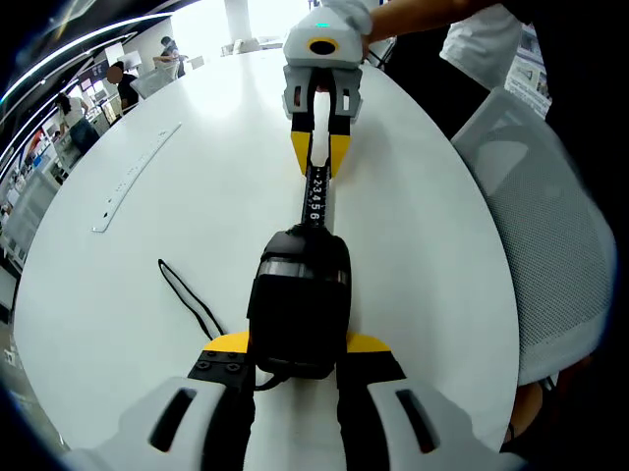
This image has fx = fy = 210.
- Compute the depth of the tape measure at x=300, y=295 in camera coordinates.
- About 8.1cm.
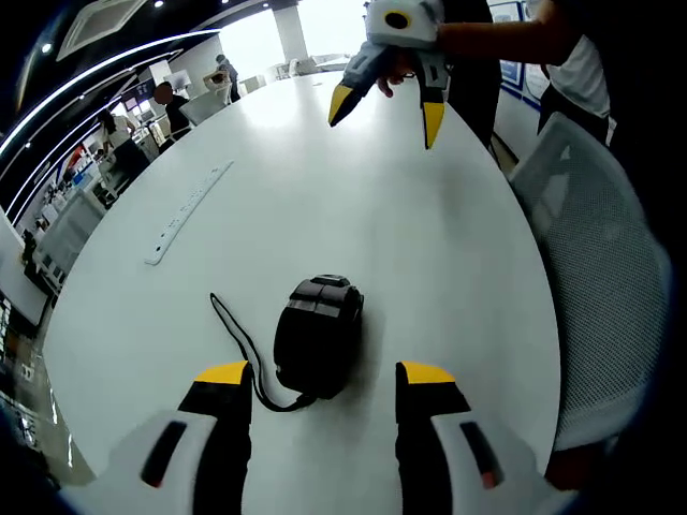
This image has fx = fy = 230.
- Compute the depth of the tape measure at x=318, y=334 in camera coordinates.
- About 12.1cm.
